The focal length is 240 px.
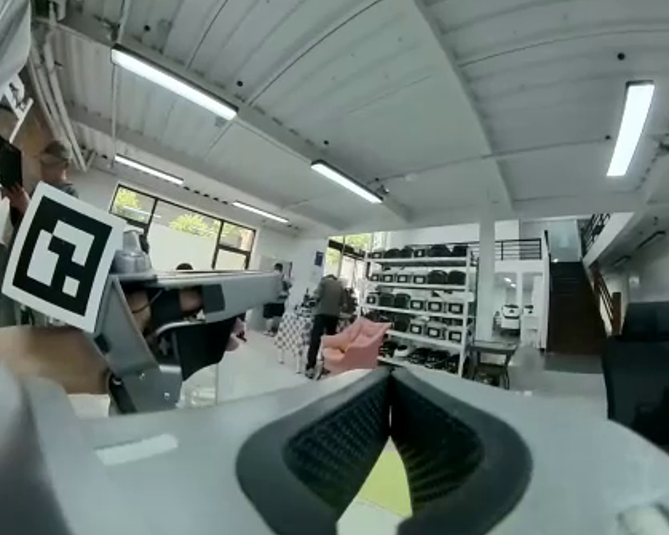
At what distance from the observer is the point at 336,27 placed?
1249 mm

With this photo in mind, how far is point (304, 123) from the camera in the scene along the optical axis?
95.46 inches

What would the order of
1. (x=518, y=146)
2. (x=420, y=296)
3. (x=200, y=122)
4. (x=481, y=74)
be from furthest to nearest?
(x=420, y=296), (x=200, y=122), (x=518, y=146), (x=481, y=74)

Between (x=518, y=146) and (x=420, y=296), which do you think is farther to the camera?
(x=420, y=296)

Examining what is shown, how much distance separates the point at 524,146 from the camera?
1.819 m

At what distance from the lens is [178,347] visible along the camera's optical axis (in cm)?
19.3

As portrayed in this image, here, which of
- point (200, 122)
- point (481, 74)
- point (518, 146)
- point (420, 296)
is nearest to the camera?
point (481, 74)

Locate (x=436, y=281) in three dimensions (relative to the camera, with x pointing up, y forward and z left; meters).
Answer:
(-0.228, 3.337, -1.486)

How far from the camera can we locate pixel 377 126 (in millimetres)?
2232

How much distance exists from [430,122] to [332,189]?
2156 mm

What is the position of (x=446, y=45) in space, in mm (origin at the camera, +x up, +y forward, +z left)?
(1493, 1123, -662)

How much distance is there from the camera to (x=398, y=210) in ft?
13.023

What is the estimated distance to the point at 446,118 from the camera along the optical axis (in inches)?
72.99

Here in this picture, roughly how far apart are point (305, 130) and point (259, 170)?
1.385 meters

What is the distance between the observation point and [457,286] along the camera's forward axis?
120.47 inches

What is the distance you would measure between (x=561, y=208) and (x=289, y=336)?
4.328m

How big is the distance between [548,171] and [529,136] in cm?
77.1

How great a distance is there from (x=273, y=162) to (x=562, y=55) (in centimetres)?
346.0

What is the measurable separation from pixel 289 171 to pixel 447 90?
2557 mm

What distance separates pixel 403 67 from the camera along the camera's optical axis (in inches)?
57.23

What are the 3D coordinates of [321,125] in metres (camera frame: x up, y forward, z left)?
(1.510, 2.391, 0.190)

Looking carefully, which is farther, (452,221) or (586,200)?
(452,221)
